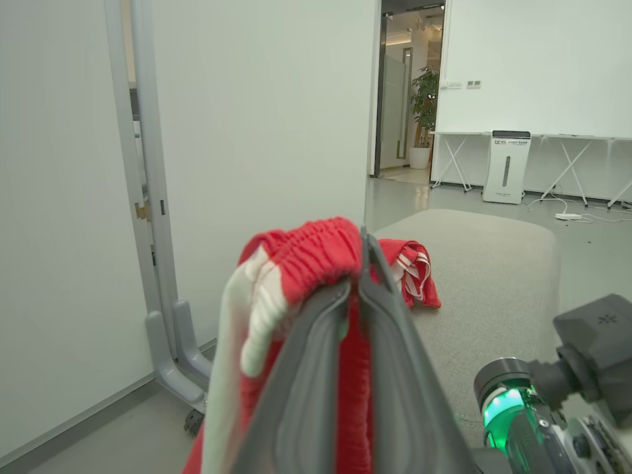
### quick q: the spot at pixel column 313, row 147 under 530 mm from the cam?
Nope

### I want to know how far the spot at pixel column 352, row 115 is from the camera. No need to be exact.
Approximately 1300 mm

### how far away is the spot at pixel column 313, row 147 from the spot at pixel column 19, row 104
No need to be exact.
Approximately 782 mm

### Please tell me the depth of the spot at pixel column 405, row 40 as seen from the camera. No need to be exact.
Approximately 4196 mm

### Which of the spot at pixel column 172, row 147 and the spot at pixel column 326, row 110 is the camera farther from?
The spot at pixel column 326, row 110

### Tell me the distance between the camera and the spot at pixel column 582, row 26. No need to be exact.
Approximately 2501 mm

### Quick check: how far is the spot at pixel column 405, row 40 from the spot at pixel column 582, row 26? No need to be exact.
Approximately 2200 mm

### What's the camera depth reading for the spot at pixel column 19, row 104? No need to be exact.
Approximately 535 mm

